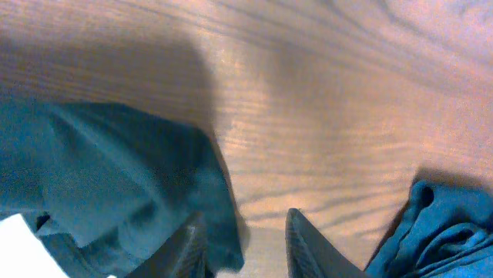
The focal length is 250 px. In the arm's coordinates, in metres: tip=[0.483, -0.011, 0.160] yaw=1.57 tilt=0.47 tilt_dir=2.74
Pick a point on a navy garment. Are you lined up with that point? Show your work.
Navy garment: pixel (439, 246)
Where the gripper would land: (214, 172)
Error right in the picture ≈ 0.258 m
Error up in the picture ≈ -0.090 m
Picture right, in the arm's axes = (cos(yaw), sin(yaw)) = (cos(1.57), sin(1.57)) = (0.001, 1.000)
Picture up, in the arm's axes = (-sin(yaw), cos(yaw)) = (-1.000, 0.001)
Move = error right × picture right + error up × picture up = 0.258 × (0.001, 1.000) + (-0.090) × (-1.000, 0.001) = (0.090, 0.258) m
Goal = tip + move = (0.483, -0.011) + (0.090, 0.258) = (0.573, 0.247) m
Distance to move = √(0.090² + 0.258²) = 0.273 m
Lined up (within 0.02 m)? 0.273 ≥ 0.02, so no
